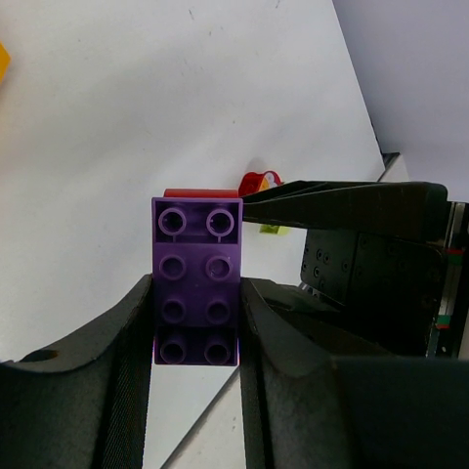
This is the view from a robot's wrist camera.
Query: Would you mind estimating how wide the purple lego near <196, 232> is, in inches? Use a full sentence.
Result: The width of the purple lego near <196, 232> is 1.2 inches.
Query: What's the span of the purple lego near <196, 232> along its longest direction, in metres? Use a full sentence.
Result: In the real world, the longest dimension of the purple lego near <196, 232> is about 0.059 metres.
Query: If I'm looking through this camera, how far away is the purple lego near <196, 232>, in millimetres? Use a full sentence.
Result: Measured from the camera, the purple lego near <196, 232> is 132 millimetres away.
